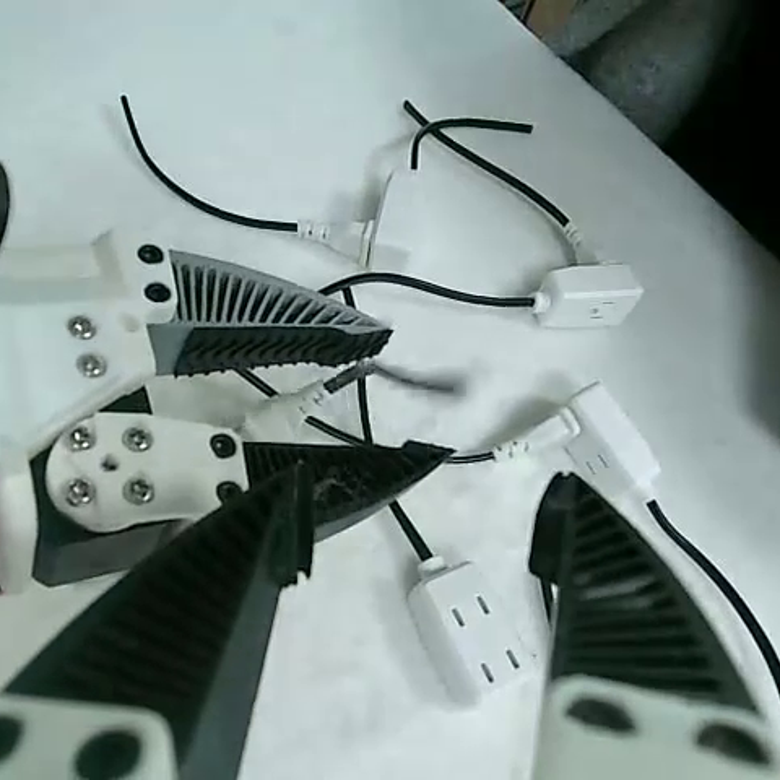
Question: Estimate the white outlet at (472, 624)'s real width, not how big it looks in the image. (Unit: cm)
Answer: 3.4

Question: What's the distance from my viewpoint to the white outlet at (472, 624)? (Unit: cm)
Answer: 29.0

